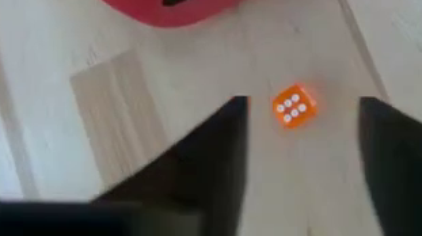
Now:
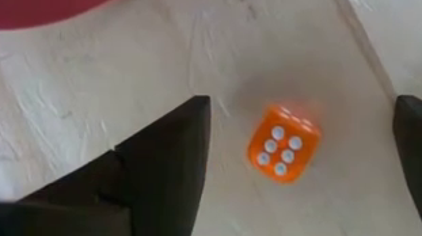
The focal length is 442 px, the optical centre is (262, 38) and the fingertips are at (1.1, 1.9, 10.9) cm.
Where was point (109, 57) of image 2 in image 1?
[205, 51]
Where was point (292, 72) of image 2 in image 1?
[317, 67]
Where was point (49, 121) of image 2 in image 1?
[162, 89]
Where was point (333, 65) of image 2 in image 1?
[343, 65]
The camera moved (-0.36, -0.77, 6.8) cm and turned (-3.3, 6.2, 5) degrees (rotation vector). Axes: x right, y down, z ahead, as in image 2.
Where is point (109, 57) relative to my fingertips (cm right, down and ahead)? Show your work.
Same point in image 1: (205, 51)
Lens distortion: small
Without the rotation = (205, 51) rotated by (3.3, -6.2, -5) degrees = (156, 33)
Parallax in x = 156 − 109 = 47 px
Pixels from centre = 156 − 262 = -106 px
Depth = (focal length × move right − pixels from centre × move ahead) ÷ parallax = (442 × (-0.36) − (-106) × 6.8) ÷ 47 = (-159.12 − (-720.8)) ÷ 47 = 561.68 ÷ 47 = 12.0 cm
Right of the camera = (x − centre x) × depth ÷ focal length = (109 − 262) × 12.0 ÷ 442 = -4.2 cm
Down from the camera = (y − centre y) × depth ÷ focal length = (57 − 38) × 12.0 ÷ 442 = 0.5 cm
Offset = (right, down, depth) − fingertips = (-4.2, 0.5, 12.0) − (1.1, 1.9, 10.9) = (-5.3, -1.4, 1.1) cm
Between the fingers? no
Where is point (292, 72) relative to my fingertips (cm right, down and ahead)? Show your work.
Same point in image 1: (317, 67)
Lens distortion: small
Without the rotation = (317, 67) rotated by (3.3, -6.2, -5) degrees = (270, 39)
Parallax in y = 39 − 72 = -33 px
Pixels from centre = 39 − 38 = 1 px
Depth = (focal length × move down − pixels from centre × move ahead) ÷ parallax = (442 × (-0.77) − 1 × 6.8) ÷ (-33) = (-340.34 − 6.8) ÷ (-33) = -347.14 ÷ (-33) = 10.5 cm
Right of the camera = (x − centre x) × depth ÷ focal length = (292 − 262) × 10.5 ÷ 442 = 0.7 cm
Down from the camera = (y − centre y) × depth ÷ focal length = (72 − 38) × 10.5 ÷ 442 = 0.8 cm
Offset = (right, down, depth) − fingertips = (0.7, 0.8, 10.5) − (1.1, 1.9, 10.9) = (-0.4, -1.1, -0.4) cm
Between the fingers? maybe
